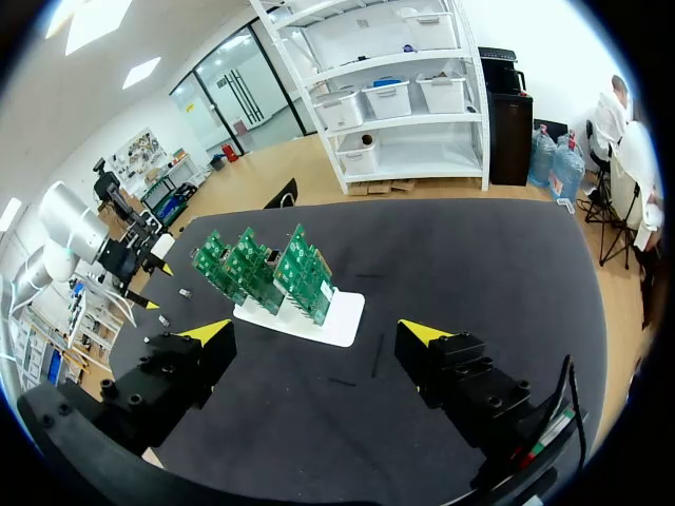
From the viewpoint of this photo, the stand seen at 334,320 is 0.29 m away.
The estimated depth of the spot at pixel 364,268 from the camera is 0.34 m.
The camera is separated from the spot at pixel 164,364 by 0.05 m.
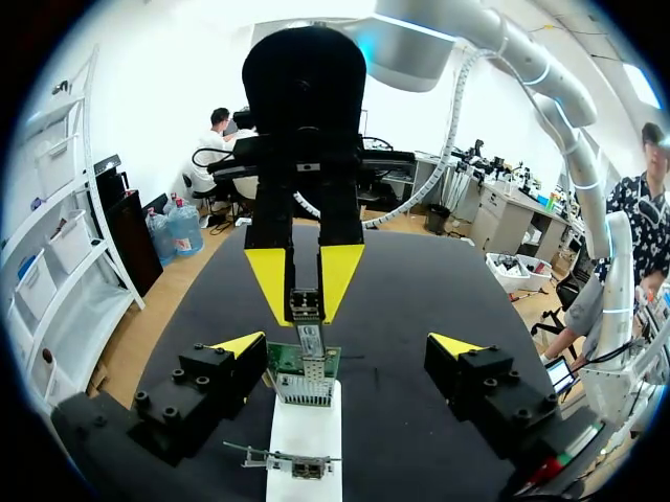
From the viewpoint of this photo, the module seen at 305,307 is 0.12 m away.
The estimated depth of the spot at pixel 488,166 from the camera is 1.58 m.
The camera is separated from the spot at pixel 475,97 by 1.91 m.
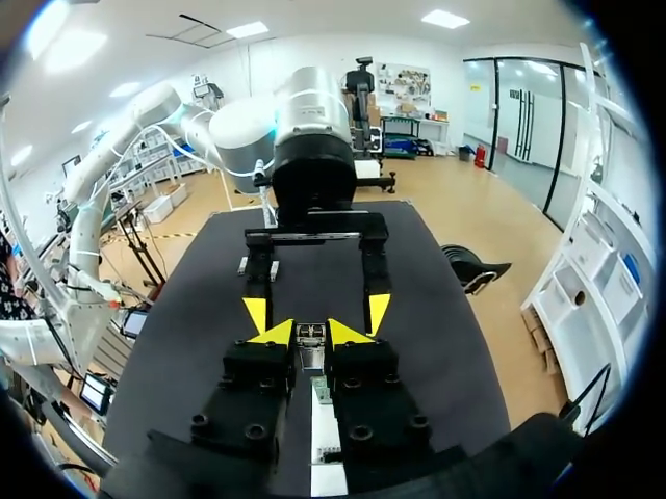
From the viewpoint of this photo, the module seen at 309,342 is 0.11 m away.
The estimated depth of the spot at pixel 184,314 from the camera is 0.38 m.
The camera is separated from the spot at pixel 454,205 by 2.02 m.
